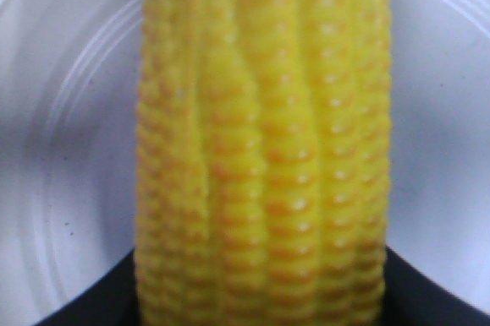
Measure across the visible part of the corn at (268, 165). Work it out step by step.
True size: about 4.8 cm
Edge pixels: (138, 165), (388, 165)
Size in the image = 388 - 138 = 250 px
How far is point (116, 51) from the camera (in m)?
0.11
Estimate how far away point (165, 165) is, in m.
0.07
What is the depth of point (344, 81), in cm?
7.1
